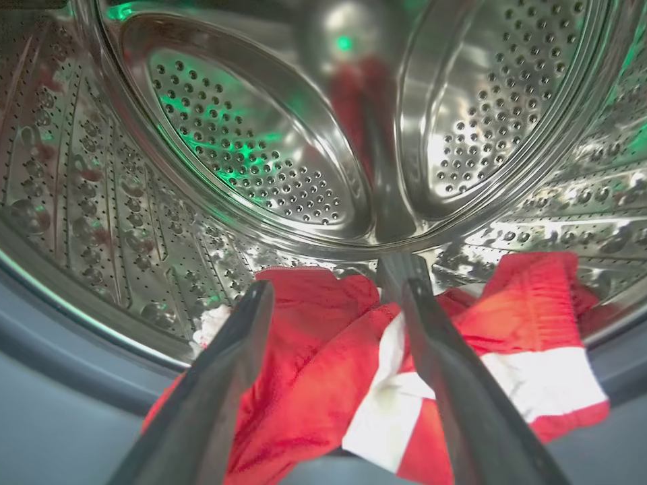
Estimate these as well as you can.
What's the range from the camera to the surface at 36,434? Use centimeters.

The camera is 12.1 cm from the surface at 36,434.

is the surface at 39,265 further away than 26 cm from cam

Nope

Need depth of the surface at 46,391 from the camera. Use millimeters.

It's about 133 mm away.

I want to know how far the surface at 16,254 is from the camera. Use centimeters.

It's roughly 16.3 cm from the lens.

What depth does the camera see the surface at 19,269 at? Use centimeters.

15.9 cm or so.

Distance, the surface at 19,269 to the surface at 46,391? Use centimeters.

I get 6.4 cm.

